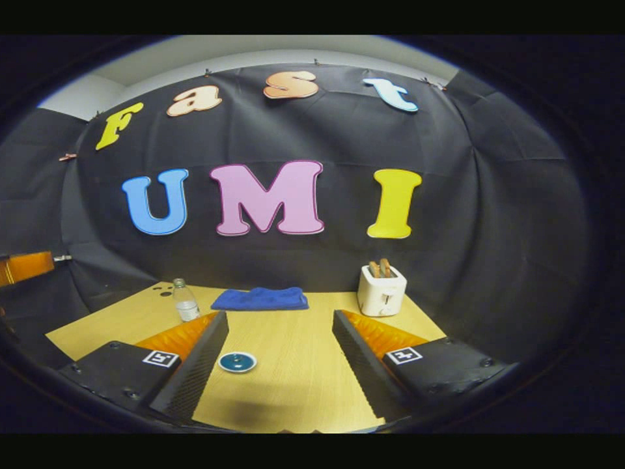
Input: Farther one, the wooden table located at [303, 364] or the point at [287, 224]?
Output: The point at [287, 224].
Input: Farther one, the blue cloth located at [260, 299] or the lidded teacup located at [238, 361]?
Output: The blue cloth.
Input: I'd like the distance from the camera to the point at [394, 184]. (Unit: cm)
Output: Around 69.5 centimeters.
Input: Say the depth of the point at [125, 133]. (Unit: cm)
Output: Around 56.3 centimeters.
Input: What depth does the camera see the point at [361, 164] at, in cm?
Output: Around 67.7 centimeters.
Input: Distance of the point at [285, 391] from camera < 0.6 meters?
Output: Yes.
